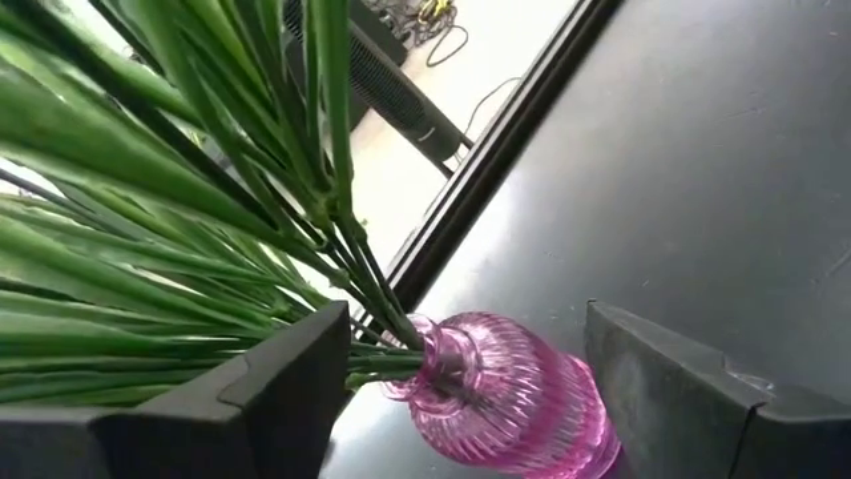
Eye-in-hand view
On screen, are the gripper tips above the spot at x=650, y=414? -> yes
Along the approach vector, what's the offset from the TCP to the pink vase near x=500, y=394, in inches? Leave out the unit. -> 0.7
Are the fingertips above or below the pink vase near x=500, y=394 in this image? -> above
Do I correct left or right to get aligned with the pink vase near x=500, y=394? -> right
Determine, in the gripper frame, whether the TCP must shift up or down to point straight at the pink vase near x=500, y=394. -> down
